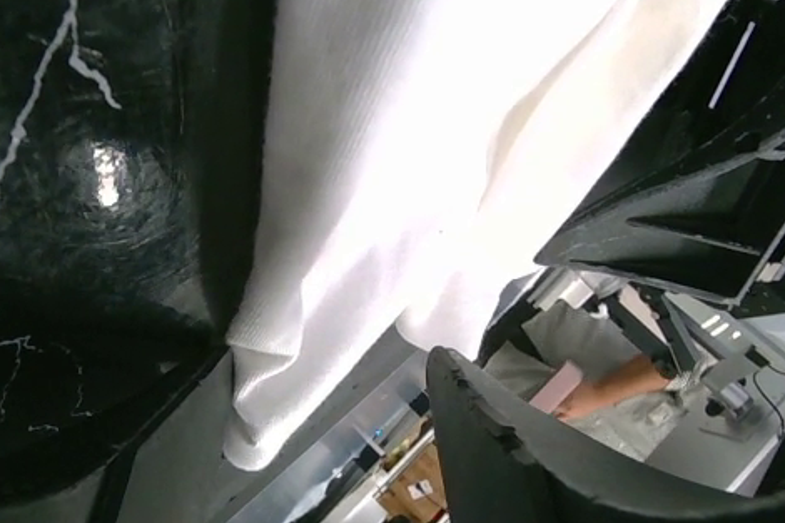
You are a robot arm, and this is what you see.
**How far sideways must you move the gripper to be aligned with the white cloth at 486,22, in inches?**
Right by 1.1 inches.

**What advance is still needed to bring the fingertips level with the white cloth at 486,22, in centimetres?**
Roughly 1.4 centimetres.

